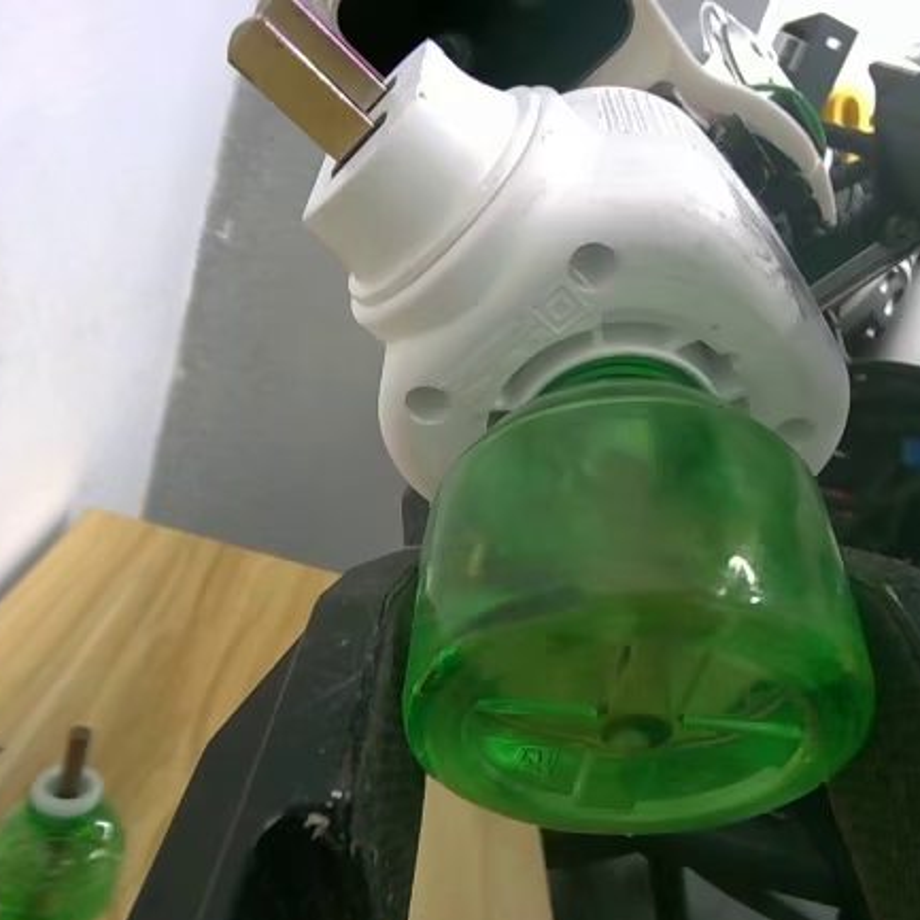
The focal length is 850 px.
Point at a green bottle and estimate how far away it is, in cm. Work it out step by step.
Position in the image: (43, 850)
Opposite edges: (16, 810), (116, 885)
Apparent size = √((116 - 16)² + (885 - 810)²) = 125 px
True size ≈ 4.4 cm
Distance from the camera = focal length × true size / apparent size = 850 × 4.4 / 125 = 29.9 cm
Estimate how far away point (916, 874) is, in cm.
6.7
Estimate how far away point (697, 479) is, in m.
0.080
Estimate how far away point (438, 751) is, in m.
0.074
